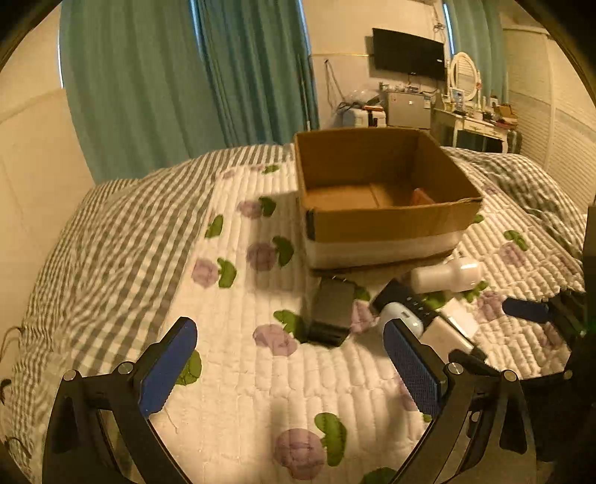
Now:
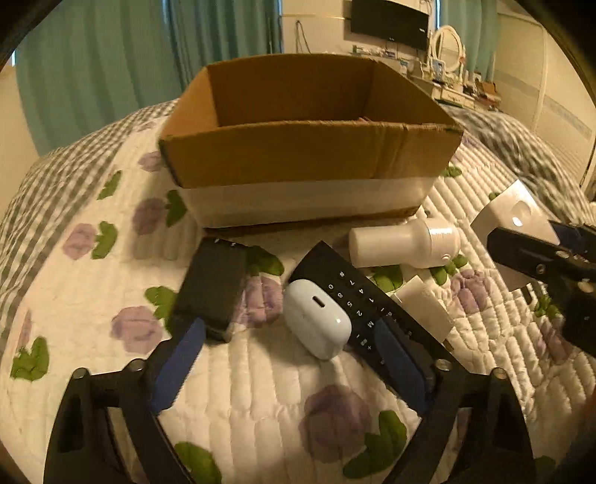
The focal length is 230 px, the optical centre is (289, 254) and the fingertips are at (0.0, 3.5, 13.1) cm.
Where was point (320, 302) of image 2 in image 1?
[406, 315]
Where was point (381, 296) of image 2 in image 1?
[433, 312]
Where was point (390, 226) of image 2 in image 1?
[436, 265]
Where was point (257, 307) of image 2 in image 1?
[355, 322]
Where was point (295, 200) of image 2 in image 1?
[382, 251]
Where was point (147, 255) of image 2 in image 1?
[268, 287]
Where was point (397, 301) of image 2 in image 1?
[443, 314]
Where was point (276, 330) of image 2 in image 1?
[371, 336]
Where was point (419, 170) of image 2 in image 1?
[455, 227]
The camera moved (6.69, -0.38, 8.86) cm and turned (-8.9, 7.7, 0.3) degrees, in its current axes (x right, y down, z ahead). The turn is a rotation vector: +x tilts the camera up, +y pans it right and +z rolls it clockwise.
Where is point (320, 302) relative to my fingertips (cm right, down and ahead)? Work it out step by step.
In image 1: (406, 315)
Lens distortion: too large to triangulate
Depth by eye ≈ 12.3 cm
Right of the camera = (x - centre x) × depth / focal length = (320 - 289) × 12.3 / 230 = 1.7 cm
Down from the camera = (y - centre y) × depth / focal length = (302 - 254) × 12.3 / 230 = 2.6 cm
From the fingertips = (right, down, depth) - fingertips = (1.7, 2.6, 12.3) - (0.0, 3.5, 13.1) = (1.7, -0.9, -0.8) cm
Between the fingers? maybe
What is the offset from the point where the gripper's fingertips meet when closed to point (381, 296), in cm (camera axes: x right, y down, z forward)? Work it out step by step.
In image 1: (433, 312)
Lens distortion: too large to triangulate
Depth by eye ≈ 14.3 cm
Right of the camera ≈ 6.2 cm
Down from the camera ≈ 2.8 cm
From the fingertips = (right, down, depth) - fingertips = (6.2, 2.8, 14.3) - (0.0, 3.5, 13.1) = (6.2, -0.7, 1.2) cm
Between the fingers? no
